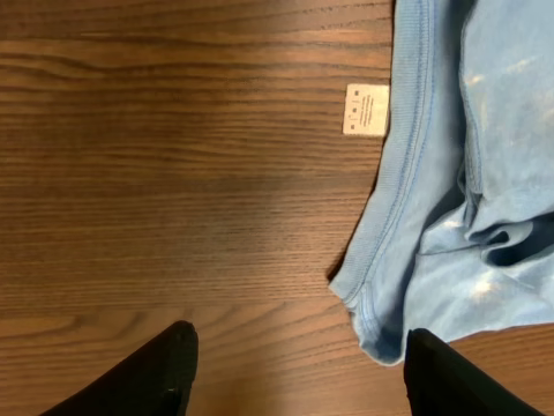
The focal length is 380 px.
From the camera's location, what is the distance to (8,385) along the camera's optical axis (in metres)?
0.275

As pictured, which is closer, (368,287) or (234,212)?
(234,212)

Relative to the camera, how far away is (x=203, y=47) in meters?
0.181

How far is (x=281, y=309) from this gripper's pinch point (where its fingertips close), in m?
0.162

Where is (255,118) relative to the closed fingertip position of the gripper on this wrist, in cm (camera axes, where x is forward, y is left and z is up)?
(10.1, 1.7, 8.0)

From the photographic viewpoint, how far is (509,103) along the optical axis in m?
0.194

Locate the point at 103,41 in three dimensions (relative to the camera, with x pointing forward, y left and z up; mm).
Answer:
(178, 80, 77)

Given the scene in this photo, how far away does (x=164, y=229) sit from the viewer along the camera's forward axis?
22.3 centimetres

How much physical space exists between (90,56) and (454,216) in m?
0.212

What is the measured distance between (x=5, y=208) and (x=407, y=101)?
0.741 ft

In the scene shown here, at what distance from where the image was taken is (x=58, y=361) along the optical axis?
0.267m

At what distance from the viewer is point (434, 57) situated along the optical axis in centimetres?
18.4

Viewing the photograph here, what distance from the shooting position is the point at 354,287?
0.246m

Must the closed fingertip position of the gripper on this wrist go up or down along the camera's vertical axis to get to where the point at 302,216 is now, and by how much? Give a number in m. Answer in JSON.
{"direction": "up", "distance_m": 0.029}

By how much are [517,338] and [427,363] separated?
0.259 metres

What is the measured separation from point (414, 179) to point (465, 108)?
0.047 meters

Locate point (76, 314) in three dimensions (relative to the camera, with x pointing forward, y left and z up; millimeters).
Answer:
(249, 128, -69)

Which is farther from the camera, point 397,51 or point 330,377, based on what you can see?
point 330,377

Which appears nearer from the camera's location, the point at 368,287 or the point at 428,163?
the point at 428,163

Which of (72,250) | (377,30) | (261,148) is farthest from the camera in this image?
(72,250)

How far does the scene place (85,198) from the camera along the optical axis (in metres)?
0.213

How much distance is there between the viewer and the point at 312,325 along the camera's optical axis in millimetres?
261

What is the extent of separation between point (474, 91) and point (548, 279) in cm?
13.6

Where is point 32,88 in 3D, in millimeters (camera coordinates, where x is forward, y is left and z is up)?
(187, 116, 57)

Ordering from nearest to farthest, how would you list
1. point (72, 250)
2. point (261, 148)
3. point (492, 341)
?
point (261, 148)
point (72, 250)
point (492, 341)

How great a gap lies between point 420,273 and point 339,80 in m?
0.135

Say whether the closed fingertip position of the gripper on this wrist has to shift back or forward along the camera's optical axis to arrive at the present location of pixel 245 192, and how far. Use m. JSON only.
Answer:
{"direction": "forward", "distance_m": 0.119}
